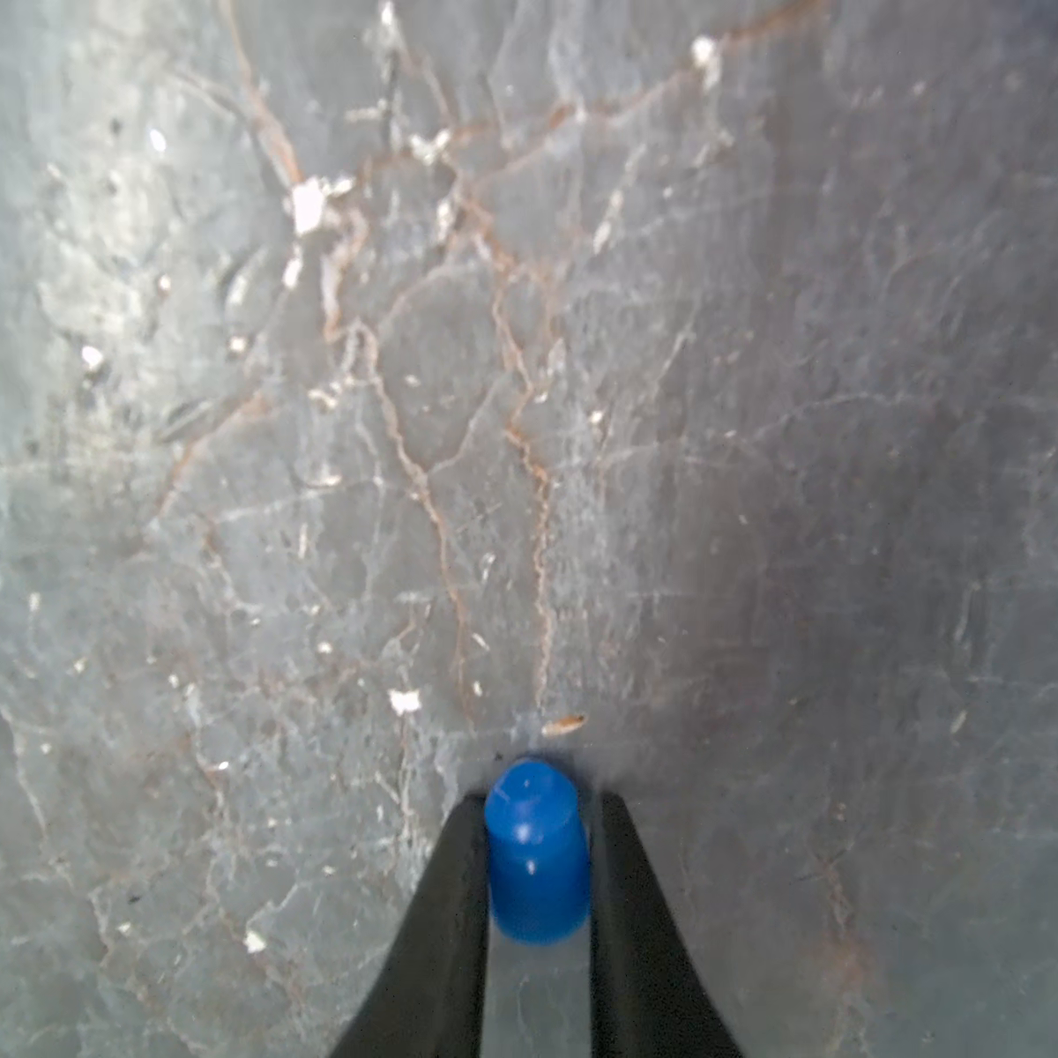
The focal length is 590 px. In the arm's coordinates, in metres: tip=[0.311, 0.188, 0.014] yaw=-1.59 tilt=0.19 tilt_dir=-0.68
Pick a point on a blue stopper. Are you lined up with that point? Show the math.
Blue stopper: at (537, 835)
Spot straight below the gripper: (530, 851)
Offset right in the picture: about 0.001 m
Offset up in the picture: about 0.010 m
Picture right, in the arm's axes = (cos(yaw), sin(yaw)) = (cos(-1.59), sin(-1.59)) = (-0.019, -1.000)
Picture up, in the arm's axes = (-sin(yaw), cos(yaw)) = (1.000, -0.019)
Move = offset right * picture right + offset up * picture up = 0.001 * (-0.019, -1.000) + 0.010 * (1.000, -0.019) = (0.010, -0.001) m
New position = tip + move = (0.311, 0.188) + (0.010, -0.001) = (0.321, 0.187) m
Length of the move = sqrt(0.010^2 + (-0.001)^2) = 0.010 m
Lined up (within 0.02 m)? 0.010 < 0.02, so yes
